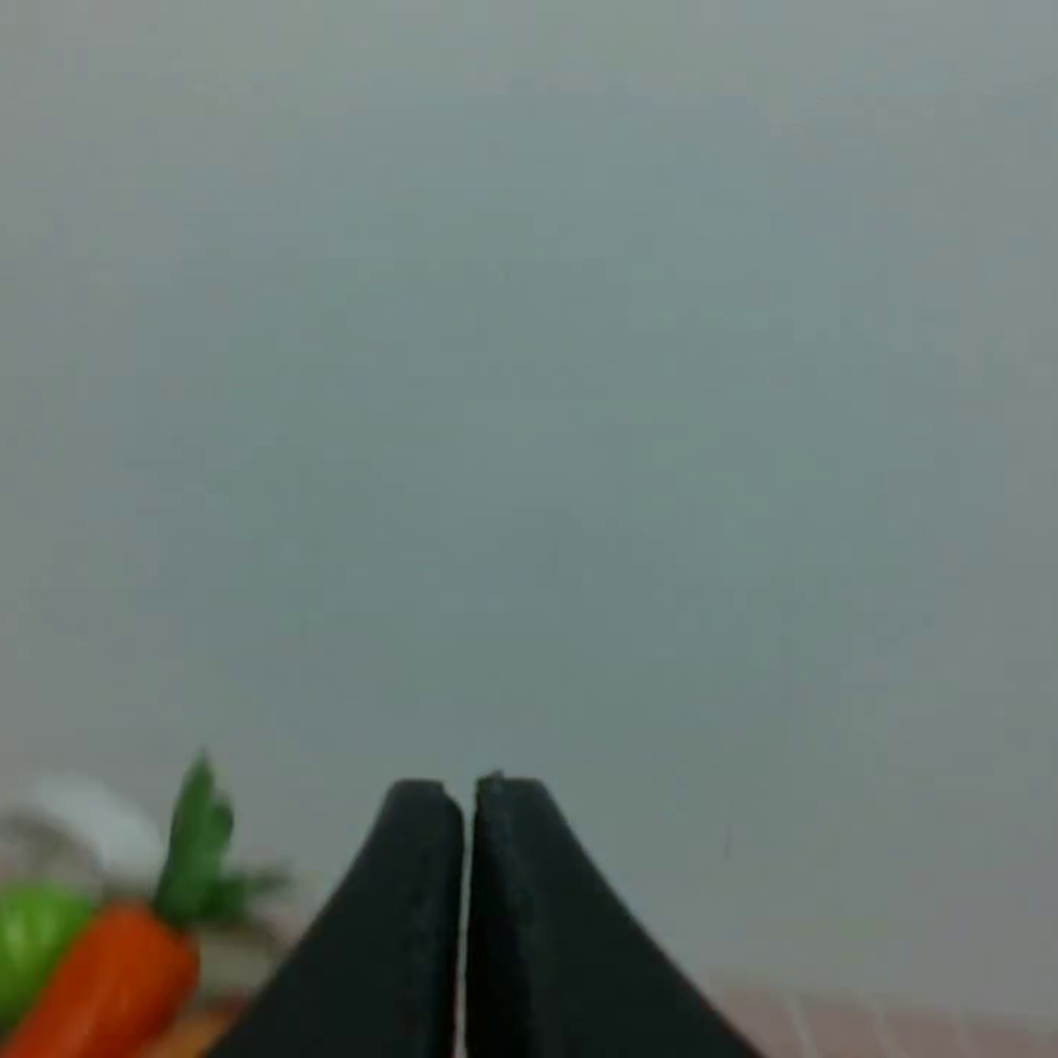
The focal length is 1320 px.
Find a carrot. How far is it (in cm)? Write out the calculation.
Pixel: (124, 979)
Opposite edges: (105, 909), (199, 973)
Size in pixels = √((199 − 105)² + (973 − 909)²) = 114 px
Actual size ≈ 3.6 cm
Distance from the camera = focal length × actual size / size in pixels = 1320 × 3.6 / 114 = 41.7 cm
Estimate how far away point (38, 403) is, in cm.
52.5
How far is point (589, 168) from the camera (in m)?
0.504
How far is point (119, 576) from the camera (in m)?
0.555
